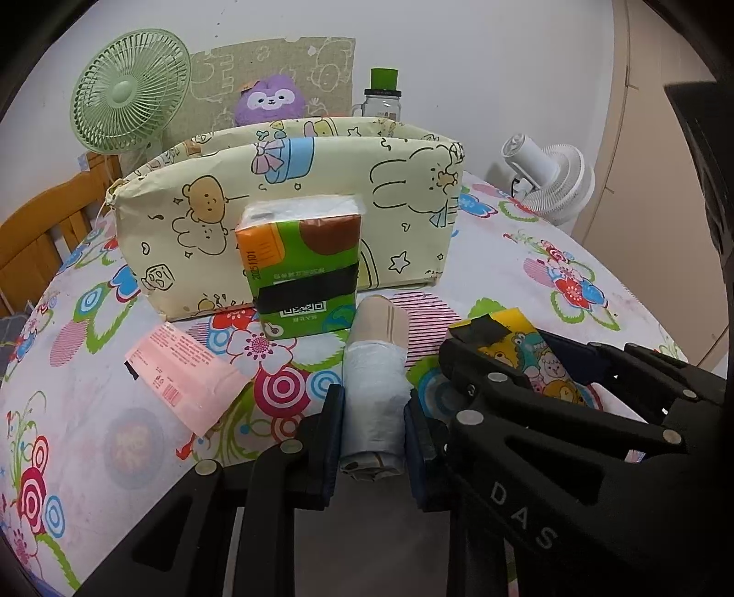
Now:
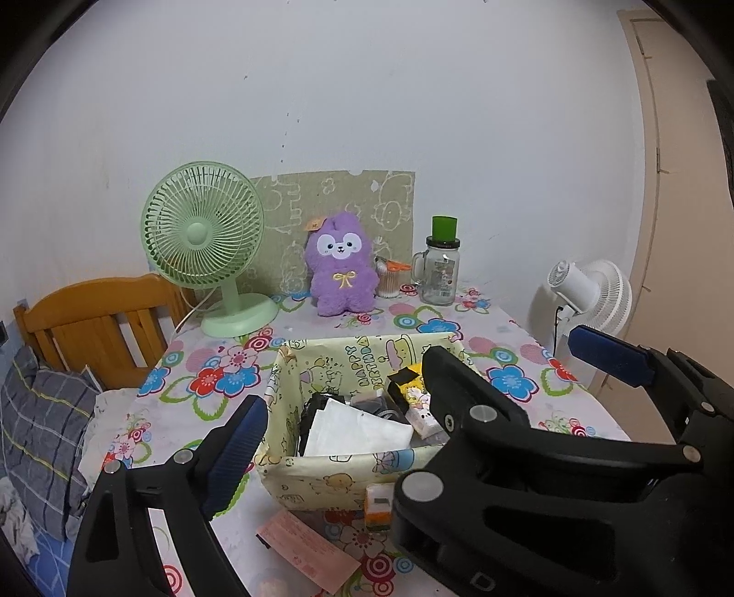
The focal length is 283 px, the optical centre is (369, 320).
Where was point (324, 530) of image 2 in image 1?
[207, 340]
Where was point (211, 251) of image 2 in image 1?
[135, 106]
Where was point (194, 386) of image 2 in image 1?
[107, 245]
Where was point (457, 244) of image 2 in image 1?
[398, 93]
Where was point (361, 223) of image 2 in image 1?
[296, 84]
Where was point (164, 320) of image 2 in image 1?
[95, 220]
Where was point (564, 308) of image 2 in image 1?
[521, 181]
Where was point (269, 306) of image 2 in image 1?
hidden
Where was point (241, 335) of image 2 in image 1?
hidden
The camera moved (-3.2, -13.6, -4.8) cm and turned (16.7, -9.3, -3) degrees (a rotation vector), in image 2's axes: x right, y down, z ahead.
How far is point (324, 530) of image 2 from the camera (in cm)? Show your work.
Same point in image 1: (207, 340)
Lens distortion: too large to triangulate
Estimated depth ~ 20.0 cm
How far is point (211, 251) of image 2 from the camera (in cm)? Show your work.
Same point in image 1: (135, 106)
Lens distortion: too large to triangulate
Estimated depth ~ 37.8 cm
